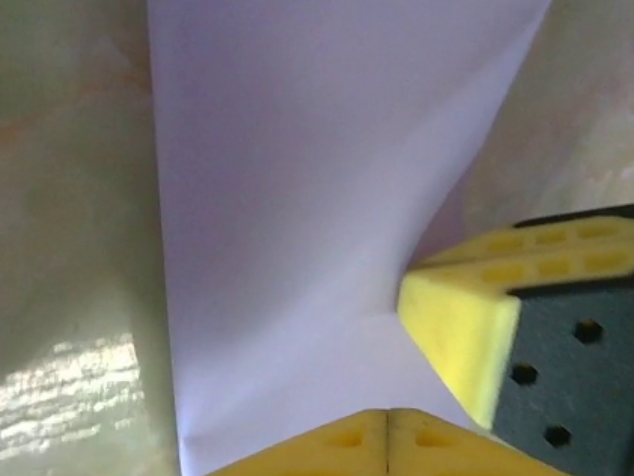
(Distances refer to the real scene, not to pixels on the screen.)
From point [303, 92] to point [109, 169] it is 4.3 cm.
In terms of distance to the camera, between point [339, 399] and point [0, 85] the larger belongs to point [339, 399].
The Euclidean distance from point [167, 330] to point [208, 442] measures 3.0 cm.
Relative to the camera, point [208, 442] sits at a depth of 13.2 cm.
